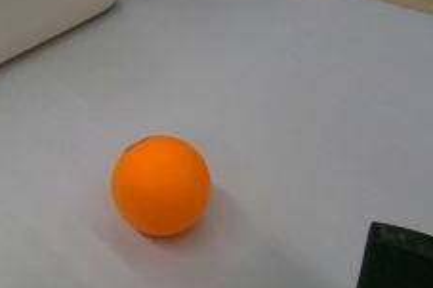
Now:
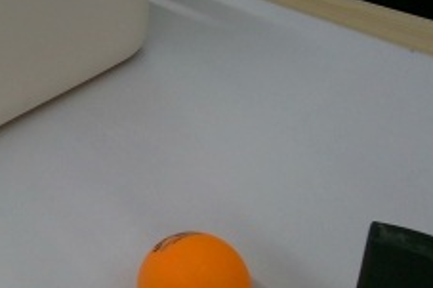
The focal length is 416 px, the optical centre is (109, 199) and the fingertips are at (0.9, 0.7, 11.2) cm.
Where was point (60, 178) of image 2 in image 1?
[44, 112]
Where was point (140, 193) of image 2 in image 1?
[117, 121]
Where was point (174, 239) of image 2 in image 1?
[145, 141]
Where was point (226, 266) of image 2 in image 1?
[189, 163]
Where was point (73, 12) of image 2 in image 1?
out of view
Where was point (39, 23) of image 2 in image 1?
out of view
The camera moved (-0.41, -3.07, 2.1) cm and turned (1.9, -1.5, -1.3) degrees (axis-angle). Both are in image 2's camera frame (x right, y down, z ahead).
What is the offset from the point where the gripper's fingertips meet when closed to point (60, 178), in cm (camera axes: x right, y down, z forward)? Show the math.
Match in image 1: (44, 112)
Lens distortion: small
With the camera's turn undone = (44, 112) rotated by (-1.9, 1.5, 1.3) degrees = (57, 125)
Disparity in y = 125 - 178 = -53 px
Pixels from centre = 125 - 199 = -74 px
Depth = (focal length * move down - pixels from centre * move ahead) / disparity = (416 * (-3.07) - (-74) * 2.1) / (-53) = (-1277.12 - (-155.4)) / (-53) = -1121.72 / (-53) = 21.2 cm
Right of the camera = (x - centre x) * depth / focal length = (60 - 109) * 21.2 / 416 = -2.5 cm
Down from the camera = (y - centre y) * depth / focal length = (178 - 199) * 21.2 / 416 = -1.1 cm
Offset = (right, down, depth) - fingertips = (-2.5, -1.1, 21.2) - (0.9, 0.7, 11.2) = (-3.4, -1.8, 10.0) cm
If I closed now, would that point be between the fingertips? no
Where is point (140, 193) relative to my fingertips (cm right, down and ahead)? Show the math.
Match in image 1: (117, 121)
Lens distortion: small
With the camera's turn undone = (117, 121) rotated by (-1.9, 1.5, 1.3) degrees = (129, 135)
Disparity in y = 135 - 193 = -58 px
Pixels from centre = 135 - 199 = -64 px
Depth = (focal length * move down - pixels from centre * move ahead) / disparity = (416 * (-3.07) - (-64) * 2.1) / (-58) = (-1277.12 - (-134.4)) / (-58) = -1142.72 / (-58) = 19.7 cm
Right of the camera = (x - centre x) * depth / focal length = (140 - 109) * 19.7 / 416 = 1.5 cm
Down from the camera = (y - centre y) * depth / focal length = (193 - 199) * 19.7 / 416 = -0.3 cm
Offset = (right, down, depth) - fingertips = (1.5, -0.3, 19.7) - (0.9, 0.7, 11.2) = (0.6, -1.0, 8.5) cm
If I closed now, would that point be between the fingertips? no
